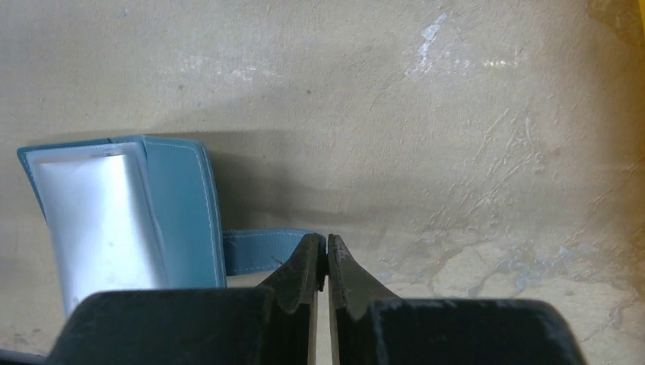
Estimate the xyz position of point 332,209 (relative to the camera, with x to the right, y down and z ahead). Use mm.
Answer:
(2, 12, 183)

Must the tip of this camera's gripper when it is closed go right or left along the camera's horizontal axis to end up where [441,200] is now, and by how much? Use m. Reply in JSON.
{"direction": "right", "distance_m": 0.061}

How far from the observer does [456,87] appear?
6.15 inches

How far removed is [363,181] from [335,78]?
0.054 m

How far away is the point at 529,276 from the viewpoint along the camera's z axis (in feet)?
0.592

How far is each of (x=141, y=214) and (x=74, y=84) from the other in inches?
3.33

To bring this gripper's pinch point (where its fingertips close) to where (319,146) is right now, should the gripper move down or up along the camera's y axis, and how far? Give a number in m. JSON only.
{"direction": "up", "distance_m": 0.047}

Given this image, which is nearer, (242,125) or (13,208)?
(242,125)

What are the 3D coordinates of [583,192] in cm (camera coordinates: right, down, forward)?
(12.7, 0.2, 16.3)

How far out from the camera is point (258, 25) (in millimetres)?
159

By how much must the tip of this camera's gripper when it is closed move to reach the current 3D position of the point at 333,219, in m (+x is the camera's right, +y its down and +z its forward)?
(0.005, -0.008, 0.037)

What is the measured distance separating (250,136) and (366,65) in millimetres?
70

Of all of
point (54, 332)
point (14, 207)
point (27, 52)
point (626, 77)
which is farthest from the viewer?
point (54, 332)

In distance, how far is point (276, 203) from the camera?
0.611 feet

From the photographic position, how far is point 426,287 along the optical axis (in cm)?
19.1

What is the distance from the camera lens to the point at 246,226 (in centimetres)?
19.3

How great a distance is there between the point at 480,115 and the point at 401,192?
0.054m

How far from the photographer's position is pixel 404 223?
18.0 centimetres

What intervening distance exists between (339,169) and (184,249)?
0.279ft

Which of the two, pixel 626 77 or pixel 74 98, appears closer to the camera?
pixel 626 77

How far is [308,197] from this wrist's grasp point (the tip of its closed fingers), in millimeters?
41

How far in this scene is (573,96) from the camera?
0.495 feet

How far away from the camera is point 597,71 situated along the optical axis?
0.147 m

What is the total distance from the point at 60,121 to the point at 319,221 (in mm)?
159

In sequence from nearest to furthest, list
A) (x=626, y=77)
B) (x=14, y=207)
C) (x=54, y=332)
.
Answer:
(x=626, y=77) < (x=14, y=207) < (x=54, y=332)

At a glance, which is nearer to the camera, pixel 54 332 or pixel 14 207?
pixel 14 207

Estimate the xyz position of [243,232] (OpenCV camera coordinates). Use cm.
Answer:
(-4.6, 2.4, 17.9)
